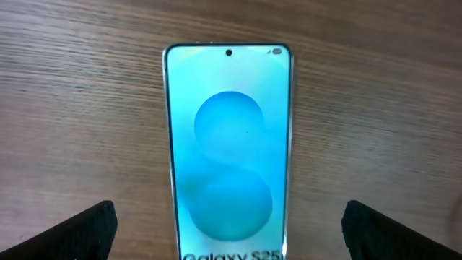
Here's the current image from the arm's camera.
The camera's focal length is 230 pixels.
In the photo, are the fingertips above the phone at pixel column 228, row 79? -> No.
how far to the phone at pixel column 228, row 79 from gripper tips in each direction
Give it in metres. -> 0.001 metres to the left / 0.040 metres up / 0.059 metres forward.
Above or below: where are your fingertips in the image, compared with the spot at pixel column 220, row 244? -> Above.
